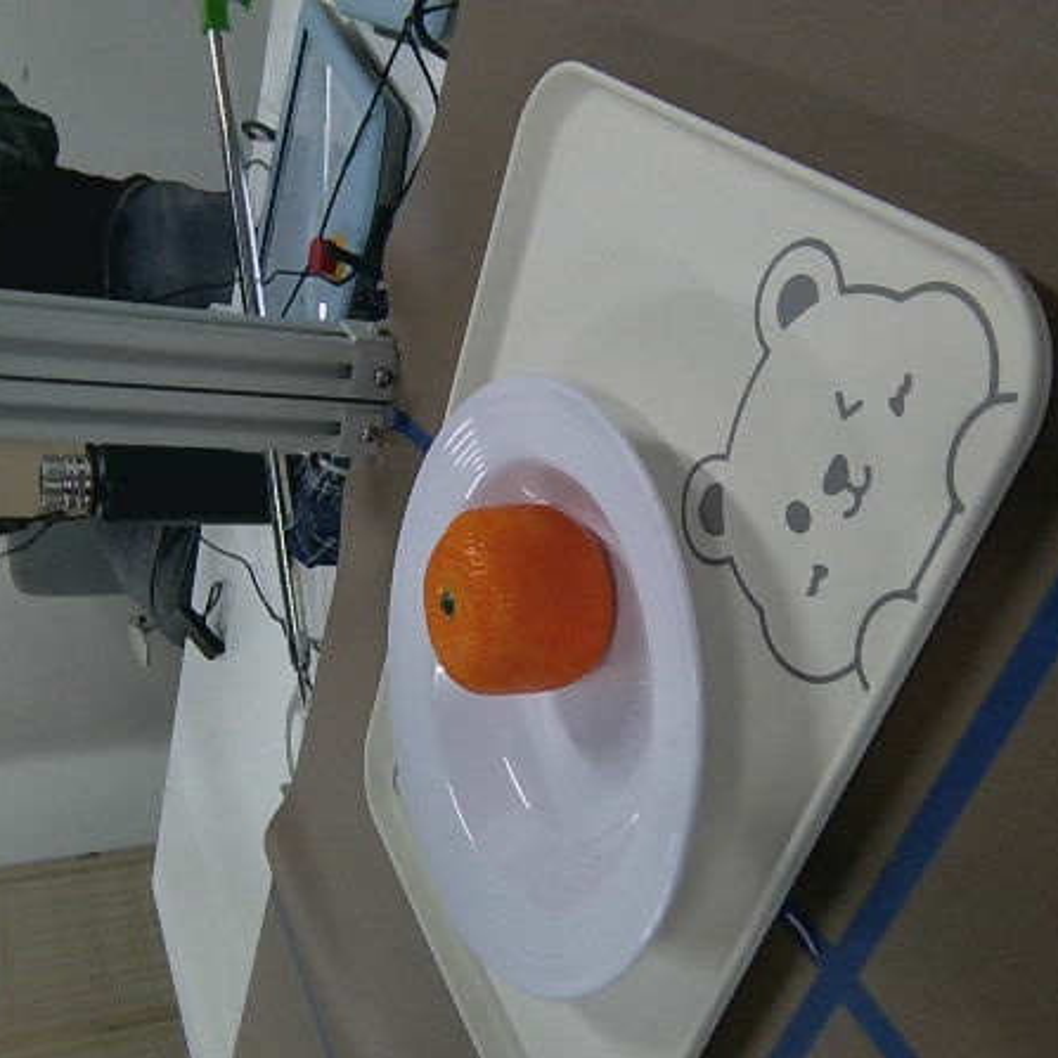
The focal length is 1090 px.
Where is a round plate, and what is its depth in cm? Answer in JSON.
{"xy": [547, 803], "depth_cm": 44.3}
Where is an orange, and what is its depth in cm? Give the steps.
Position in the image: (521, 597)
Edges: (424, 598), (614, 598)
Span in the image = 614 - 424 = 190 px
Physical span ~ 6.8 cm
Depth = focal length * physical span / span in the image = 1090 * 6.8 / 190 = 39.0 cm
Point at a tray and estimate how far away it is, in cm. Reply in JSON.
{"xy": [820, 368], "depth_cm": 30.6}
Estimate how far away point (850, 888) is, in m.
0.302
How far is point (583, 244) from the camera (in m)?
0.411
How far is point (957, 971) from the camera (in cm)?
27.2
